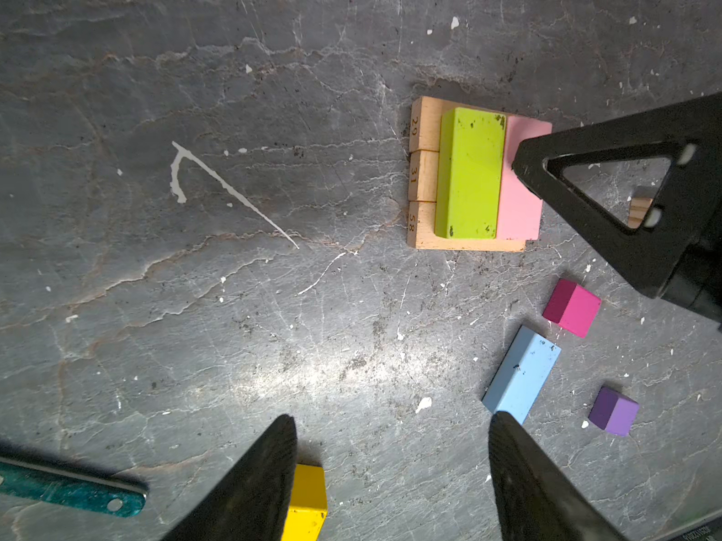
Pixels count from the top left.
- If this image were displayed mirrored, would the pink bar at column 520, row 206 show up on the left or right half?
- left
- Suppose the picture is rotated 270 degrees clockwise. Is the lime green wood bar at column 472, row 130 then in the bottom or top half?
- top
